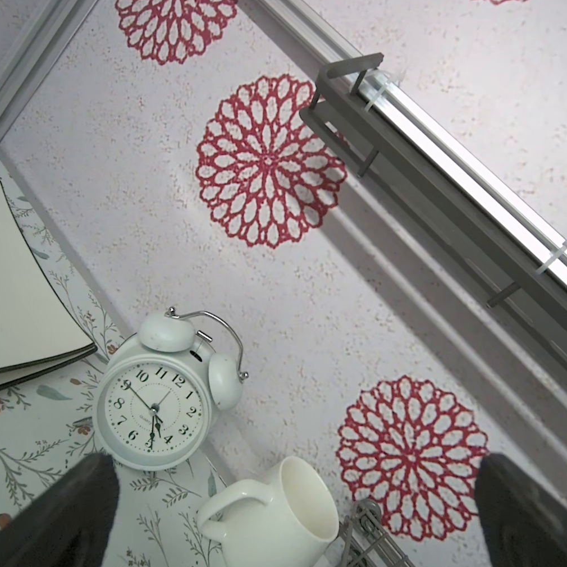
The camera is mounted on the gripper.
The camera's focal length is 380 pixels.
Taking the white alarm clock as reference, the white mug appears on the right side in the photo.
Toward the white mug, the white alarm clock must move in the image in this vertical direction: down.
